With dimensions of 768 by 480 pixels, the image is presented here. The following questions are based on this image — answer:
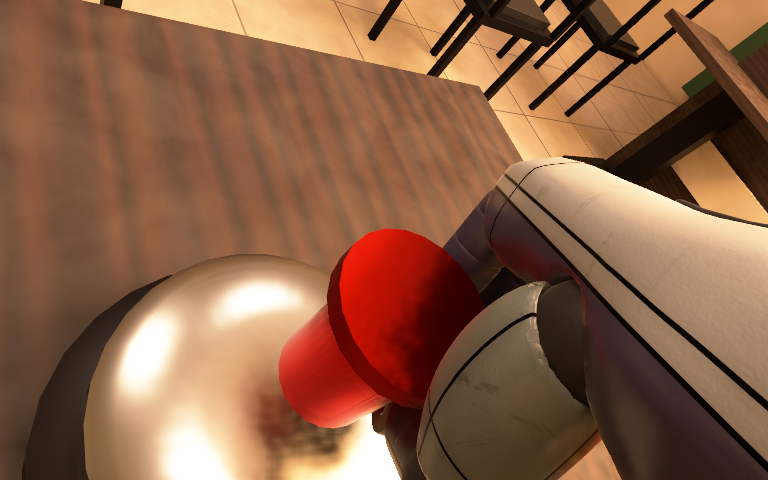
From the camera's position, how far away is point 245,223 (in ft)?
0.924

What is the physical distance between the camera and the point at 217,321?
164 mm

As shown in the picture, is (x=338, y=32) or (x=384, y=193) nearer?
(x=384, y=193)

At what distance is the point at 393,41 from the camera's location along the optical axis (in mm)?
2161

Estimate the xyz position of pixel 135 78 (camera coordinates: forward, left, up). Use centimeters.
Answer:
(29.2, 14.9, 9.7)

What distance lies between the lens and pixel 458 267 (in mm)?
131

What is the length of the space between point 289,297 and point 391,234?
0.076m

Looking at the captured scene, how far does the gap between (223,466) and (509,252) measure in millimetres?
103

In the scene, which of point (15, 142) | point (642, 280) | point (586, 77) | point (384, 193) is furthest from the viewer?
point (586, 77)

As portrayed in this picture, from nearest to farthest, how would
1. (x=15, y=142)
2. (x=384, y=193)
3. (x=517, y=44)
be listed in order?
(x=15, y=142) → (x=384, y=193) → (x=517, y=44)

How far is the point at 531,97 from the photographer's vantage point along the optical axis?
2.722 m

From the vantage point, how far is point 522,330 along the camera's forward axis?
0.265 ft

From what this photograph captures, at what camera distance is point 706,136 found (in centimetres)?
216.3

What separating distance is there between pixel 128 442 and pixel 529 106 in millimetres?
2741

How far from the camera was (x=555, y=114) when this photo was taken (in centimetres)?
278.9

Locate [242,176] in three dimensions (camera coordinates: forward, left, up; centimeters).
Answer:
(29.8, 8.7, 3.9)

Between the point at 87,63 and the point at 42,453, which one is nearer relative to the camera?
the point at 42,453

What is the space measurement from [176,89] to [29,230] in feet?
0.426

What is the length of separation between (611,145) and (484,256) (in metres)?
3.280

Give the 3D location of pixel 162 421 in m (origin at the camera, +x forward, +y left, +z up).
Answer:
(0.140, 0.064, -0.052)

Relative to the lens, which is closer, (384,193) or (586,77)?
(384,193)

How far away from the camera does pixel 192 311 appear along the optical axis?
16.2cm

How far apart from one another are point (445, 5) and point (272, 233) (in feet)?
9.178
